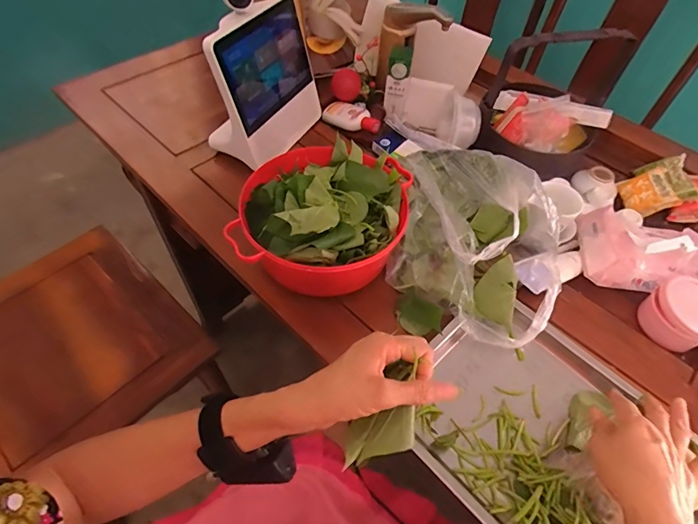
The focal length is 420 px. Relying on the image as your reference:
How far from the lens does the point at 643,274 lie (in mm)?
603

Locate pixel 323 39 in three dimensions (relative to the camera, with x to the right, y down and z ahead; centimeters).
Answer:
(-5.1, -45.2, 85.1)

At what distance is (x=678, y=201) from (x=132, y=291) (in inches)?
40.21

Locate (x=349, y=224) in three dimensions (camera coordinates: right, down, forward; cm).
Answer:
(0.0, -4.6, 51.9)

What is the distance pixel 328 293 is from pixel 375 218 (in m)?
0.114

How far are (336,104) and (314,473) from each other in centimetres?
66.4

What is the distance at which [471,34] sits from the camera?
30.84 inches

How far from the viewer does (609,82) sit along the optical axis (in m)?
1.215

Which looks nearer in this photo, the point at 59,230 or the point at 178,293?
the point at 178,293

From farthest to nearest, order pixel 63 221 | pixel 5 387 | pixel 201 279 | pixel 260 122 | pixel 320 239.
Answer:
pixel 63 221 → pixel 201 279 → pixel 5 387 → pixel 260 122 → pixel 320 239

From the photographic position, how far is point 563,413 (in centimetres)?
48.4

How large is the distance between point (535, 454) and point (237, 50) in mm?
638

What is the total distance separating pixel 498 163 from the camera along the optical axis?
0.557m

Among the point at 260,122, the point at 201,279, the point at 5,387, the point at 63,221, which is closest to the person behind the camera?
the point at 260,122

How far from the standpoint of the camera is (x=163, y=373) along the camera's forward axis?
2.466 ft

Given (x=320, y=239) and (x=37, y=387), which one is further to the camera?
(x=37, y=387)

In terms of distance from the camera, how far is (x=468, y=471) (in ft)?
1.432

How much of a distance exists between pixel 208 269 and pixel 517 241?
737 millimetres

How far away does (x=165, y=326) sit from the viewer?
2.860 feet

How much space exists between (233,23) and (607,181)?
0.673m

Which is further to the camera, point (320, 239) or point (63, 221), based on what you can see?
point (63, 221)

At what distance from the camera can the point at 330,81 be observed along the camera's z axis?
0.867 meters

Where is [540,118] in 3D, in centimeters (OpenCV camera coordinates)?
(32.9, -24.7, 71.8)
